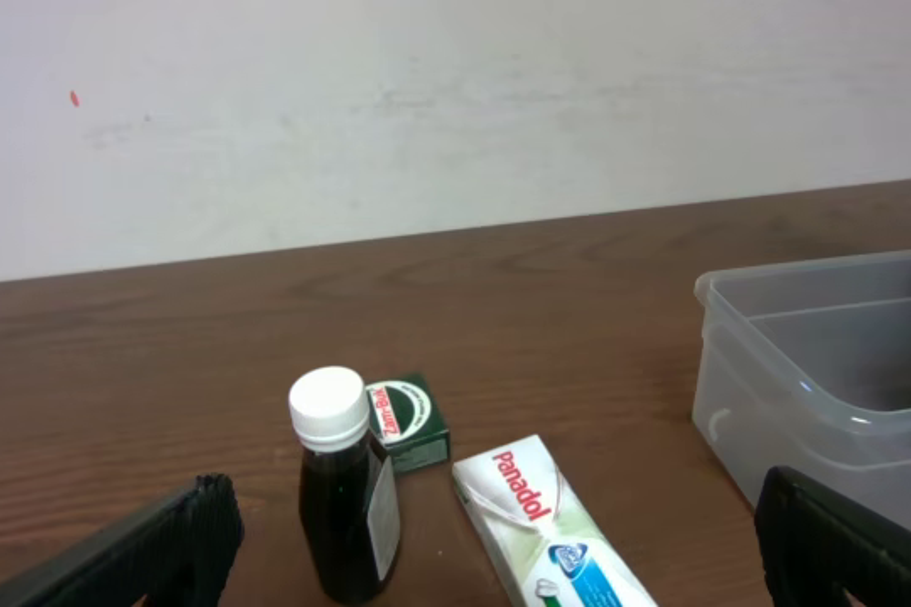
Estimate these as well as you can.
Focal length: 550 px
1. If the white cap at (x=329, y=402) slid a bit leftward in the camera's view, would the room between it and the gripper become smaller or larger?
Larger
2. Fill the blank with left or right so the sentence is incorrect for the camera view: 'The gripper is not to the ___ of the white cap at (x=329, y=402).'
Right
